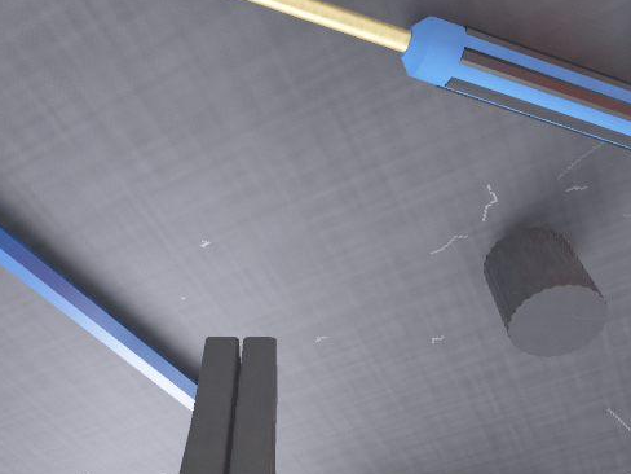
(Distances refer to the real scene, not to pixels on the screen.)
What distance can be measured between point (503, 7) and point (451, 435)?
0.141 m

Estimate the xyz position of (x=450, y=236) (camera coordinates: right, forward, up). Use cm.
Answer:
(3.6, 15.9, 0.0)

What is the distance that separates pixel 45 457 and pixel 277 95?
0.159 metres

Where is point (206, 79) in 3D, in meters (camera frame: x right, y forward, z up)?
(-0.024, 0.134, 0.035)

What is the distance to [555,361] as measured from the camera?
18.7 centimetres

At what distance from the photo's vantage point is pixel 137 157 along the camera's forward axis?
14.4 centimetres

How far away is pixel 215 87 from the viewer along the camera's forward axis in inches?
5.30

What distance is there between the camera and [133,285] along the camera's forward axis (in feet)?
0.546

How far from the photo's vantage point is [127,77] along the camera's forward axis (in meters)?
0.133

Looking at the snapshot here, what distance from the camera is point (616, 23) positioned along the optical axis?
12.9 cm

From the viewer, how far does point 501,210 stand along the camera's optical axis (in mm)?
155

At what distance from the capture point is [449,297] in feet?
0.561

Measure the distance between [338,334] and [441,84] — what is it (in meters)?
0.083
